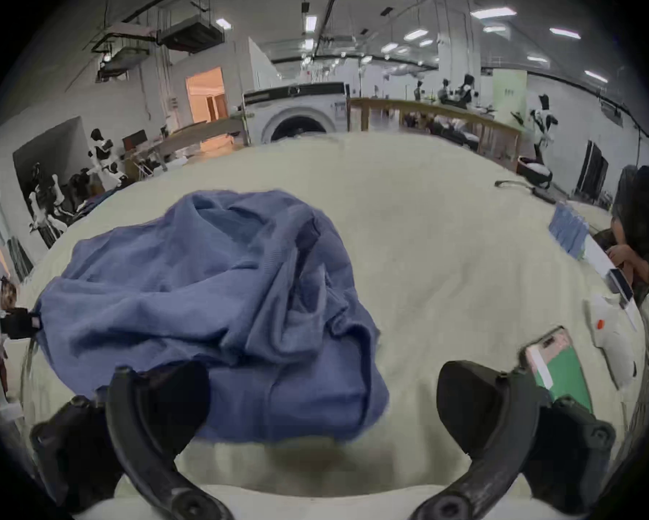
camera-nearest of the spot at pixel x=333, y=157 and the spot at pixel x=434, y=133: The spot at pixel x=333, y=157
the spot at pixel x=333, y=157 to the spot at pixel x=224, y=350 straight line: 44.6 centimetres
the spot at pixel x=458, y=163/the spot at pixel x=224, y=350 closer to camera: The spot at pixel x=224, y=350
